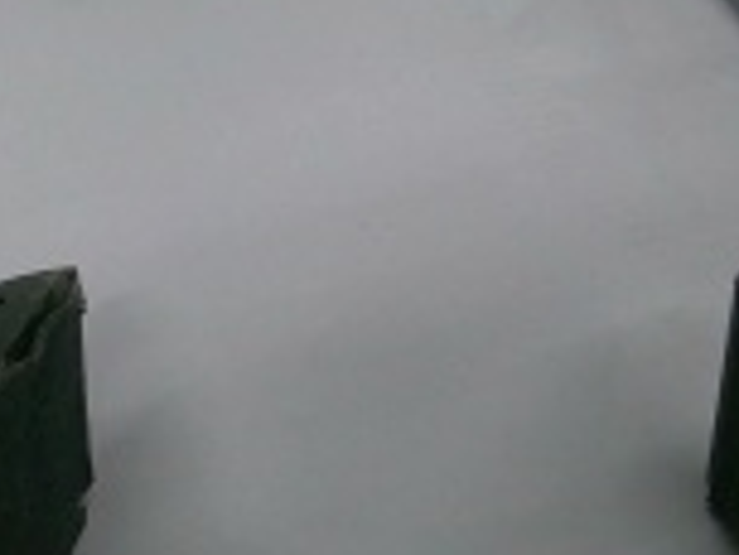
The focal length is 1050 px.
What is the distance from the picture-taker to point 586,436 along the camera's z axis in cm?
11.2

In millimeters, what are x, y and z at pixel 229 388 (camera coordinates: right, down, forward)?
(-15, 12, 113)

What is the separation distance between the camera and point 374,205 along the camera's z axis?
125 mm

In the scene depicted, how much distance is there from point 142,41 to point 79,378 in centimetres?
6.2

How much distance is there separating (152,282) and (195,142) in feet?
0.067

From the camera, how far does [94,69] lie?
5.29 inches

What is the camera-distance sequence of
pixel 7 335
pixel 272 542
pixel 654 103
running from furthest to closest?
pixel 654 103
pixel 272 542
pixel 7 335

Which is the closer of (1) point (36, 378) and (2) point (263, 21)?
(1) point (36, 378)

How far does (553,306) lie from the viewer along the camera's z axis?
12.0 cm

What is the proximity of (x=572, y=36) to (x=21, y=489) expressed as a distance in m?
0.096

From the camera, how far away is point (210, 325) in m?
0.116

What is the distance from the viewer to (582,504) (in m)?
0.108

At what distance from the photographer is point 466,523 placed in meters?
0.106

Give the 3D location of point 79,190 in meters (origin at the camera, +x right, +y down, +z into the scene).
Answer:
(-0.035, -0.011, 0.125)

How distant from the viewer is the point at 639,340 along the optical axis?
11.8cm

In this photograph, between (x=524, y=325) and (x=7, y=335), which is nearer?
(x=7, y=335)

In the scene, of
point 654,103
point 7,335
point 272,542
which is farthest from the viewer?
point 654,103

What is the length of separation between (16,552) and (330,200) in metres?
0.063

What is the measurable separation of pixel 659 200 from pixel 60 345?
0.247ft

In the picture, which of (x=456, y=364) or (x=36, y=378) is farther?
(x=456, y=364)

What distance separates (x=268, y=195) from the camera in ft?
0.412

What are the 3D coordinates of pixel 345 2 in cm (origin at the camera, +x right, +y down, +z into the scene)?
(-0.4, -3.7, 14.2)
